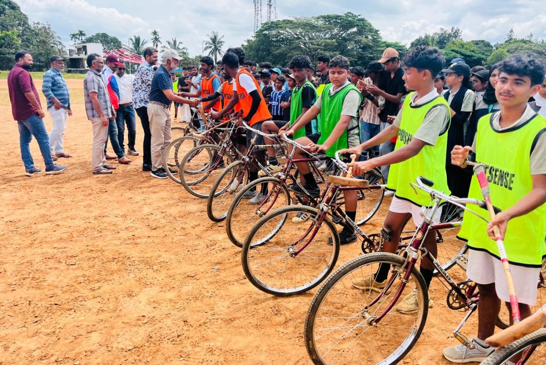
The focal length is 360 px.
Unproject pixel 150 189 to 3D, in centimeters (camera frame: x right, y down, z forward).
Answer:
(-216, 12, 628)

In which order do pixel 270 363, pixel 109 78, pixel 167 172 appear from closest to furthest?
pixel 270 363 < pixel 167 172 < pixel 109 78

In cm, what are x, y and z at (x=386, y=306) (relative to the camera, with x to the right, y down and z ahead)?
(76, 83, 240)

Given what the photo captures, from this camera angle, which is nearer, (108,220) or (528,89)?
(528,89)

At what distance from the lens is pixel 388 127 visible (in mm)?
3041

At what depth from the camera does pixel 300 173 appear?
4.62 m

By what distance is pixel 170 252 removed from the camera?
4152mm

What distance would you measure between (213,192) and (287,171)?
117 centimetres

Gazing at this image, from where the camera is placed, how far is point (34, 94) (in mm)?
6418

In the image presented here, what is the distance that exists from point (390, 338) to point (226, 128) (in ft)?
12.6

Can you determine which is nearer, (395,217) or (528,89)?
(528,89)

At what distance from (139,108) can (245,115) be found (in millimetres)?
2692

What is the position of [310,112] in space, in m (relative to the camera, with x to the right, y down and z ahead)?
(0.44, -0.82, 4.20)

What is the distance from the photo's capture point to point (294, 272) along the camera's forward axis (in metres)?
3.67

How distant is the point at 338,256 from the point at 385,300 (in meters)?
1.15

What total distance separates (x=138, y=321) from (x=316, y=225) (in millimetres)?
1695

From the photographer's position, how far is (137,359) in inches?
101

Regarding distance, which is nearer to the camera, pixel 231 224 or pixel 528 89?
pixel 528 89

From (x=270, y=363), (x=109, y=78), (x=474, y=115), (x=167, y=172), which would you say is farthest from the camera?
(x=109, y=78)

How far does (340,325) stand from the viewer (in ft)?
9.22

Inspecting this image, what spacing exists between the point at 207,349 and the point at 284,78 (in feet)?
23.5

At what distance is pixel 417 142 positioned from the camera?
8.34 ft

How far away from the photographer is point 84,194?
5.99 meters
